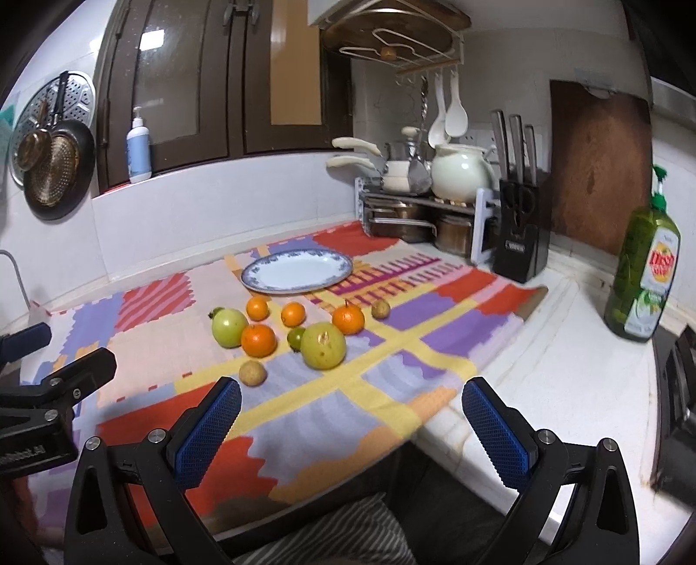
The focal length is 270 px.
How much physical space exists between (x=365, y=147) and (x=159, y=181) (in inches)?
20.44

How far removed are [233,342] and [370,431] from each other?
0.657ft

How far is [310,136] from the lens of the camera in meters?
0.682

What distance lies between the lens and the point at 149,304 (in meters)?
0.422

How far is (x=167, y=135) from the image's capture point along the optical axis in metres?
0.460

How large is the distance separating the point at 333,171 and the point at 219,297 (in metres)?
0.483

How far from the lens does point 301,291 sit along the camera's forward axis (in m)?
0.427

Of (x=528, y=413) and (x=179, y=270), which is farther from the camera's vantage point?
(x=179, y=270)

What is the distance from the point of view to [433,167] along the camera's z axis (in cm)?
52.0

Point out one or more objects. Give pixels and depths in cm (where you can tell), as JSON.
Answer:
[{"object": "cabinet glass", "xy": [163, 87]}, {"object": "soap bottle", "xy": [644, 270]}, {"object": "patterned cloth", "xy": [435, 304], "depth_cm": 39.4}]

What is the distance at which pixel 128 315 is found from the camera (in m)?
0.386

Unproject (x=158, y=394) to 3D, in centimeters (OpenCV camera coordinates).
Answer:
(-21.9, 10.8, 23.1)

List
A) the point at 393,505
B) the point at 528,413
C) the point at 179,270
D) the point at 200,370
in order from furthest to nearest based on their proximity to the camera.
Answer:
the point at 179,270, the point at 393,505, the point at 200,370, the point at 528,413

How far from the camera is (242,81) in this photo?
1.629ft

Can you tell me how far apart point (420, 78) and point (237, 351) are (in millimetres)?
797

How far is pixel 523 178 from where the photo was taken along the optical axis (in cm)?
37.6

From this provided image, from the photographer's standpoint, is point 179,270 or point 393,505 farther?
point 179,270

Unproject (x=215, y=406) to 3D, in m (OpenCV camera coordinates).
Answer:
(-0.050, 0.039, 0.083)
